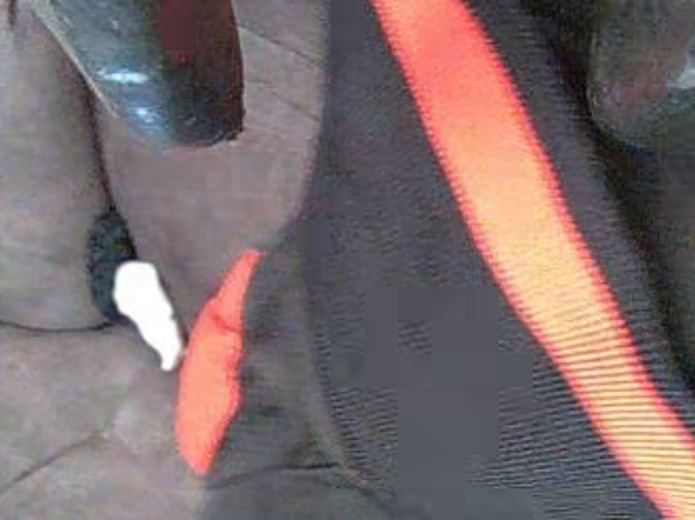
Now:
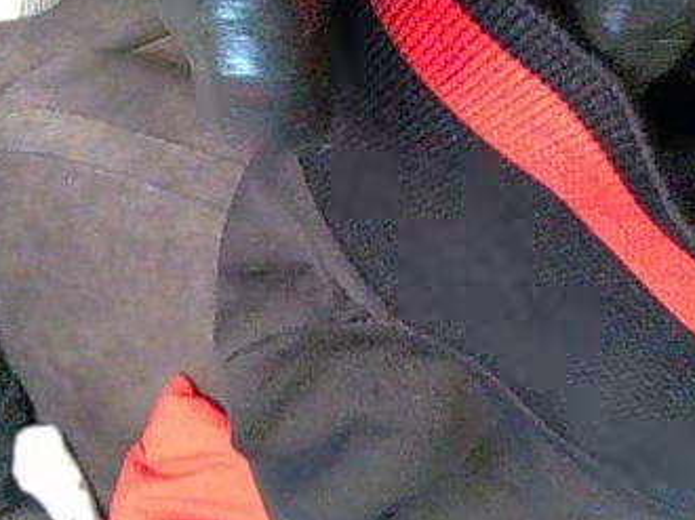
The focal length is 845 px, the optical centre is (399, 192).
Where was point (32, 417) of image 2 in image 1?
[133, 254]
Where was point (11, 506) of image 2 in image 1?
[112, 322]
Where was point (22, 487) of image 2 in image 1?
[120, 309]
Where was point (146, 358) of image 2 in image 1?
[227, 228]
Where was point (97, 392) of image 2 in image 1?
[186, 246]
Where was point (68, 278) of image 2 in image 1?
[167, 149]
